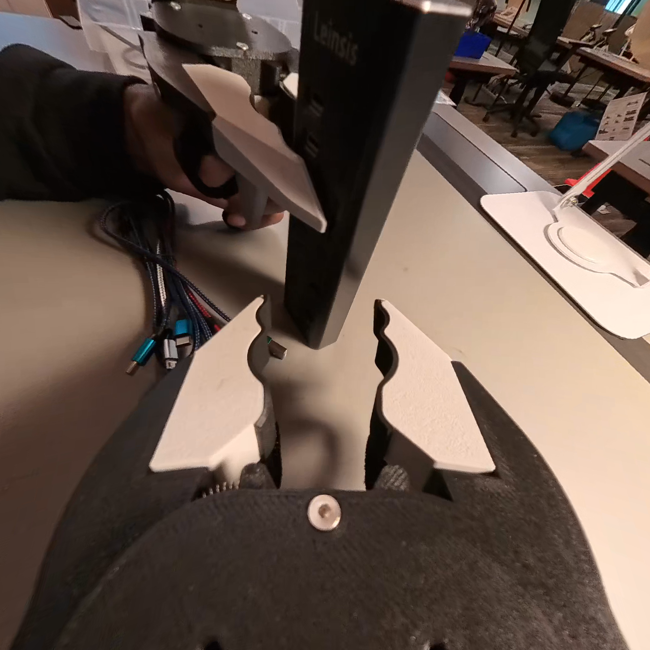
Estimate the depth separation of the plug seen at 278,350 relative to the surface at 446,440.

4 in

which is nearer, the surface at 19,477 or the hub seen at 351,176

the hub seen at 351,176

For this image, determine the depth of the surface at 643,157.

46 in

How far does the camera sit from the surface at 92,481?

2 in

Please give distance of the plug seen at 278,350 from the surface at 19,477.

5 in

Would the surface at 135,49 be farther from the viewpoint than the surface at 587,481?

yes

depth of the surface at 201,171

6 in

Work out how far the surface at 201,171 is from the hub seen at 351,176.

4 in

